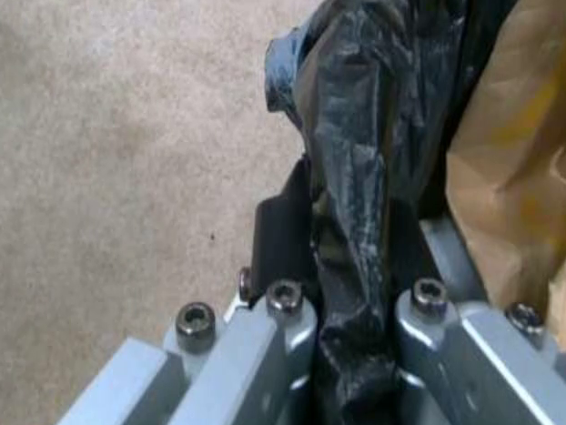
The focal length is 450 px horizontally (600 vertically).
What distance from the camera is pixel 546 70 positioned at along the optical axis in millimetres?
156

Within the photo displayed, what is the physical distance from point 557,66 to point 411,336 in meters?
0.11

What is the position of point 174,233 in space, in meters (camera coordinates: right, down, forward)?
(-0.133, 0.019, 0.545)

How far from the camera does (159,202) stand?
56.2cm

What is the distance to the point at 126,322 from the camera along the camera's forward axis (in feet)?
1.55

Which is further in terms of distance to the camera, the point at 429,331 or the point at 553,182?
the point at 553,182

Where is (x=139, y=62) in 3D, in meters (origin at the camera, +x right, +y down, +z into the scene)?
(-0.222, -0.174, 0.681)

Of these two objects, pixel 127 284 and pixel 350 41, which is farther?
pixel 127 284

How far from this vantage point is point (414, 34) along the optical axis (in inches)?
4.96

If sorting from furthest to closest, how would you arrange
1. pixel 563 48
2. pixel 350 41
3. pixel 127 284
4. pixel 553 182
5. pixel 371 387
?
pixel 127 284, pixel 553 182, pixel 563 48, pixel 350 41, pixel 371 387

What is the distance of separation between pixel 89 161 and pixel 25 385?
22.4 centimetres

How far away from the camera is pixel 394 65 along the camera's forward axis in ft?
0.39

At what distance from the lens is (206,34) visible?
77.1 cm

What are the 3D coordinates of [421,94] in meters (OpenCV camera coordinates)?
(0.044, -0.028, 0.138)

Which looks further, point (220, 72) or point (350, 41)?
point (220, 72)

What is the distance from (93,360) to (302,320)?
408 mm

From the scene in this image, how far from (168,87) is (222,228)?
0.693 ft

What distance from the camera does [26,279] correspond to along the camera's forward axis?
46.3 centimetres

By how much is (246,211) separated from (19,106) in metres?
0.31

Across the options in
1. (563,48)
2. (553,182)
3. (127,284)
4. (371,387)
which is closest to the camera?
(371,387)

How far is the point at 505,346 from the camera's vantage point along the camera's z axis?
78 mm

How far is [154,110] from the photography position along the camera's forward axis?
0.64m

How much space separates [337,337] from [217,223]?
489mm
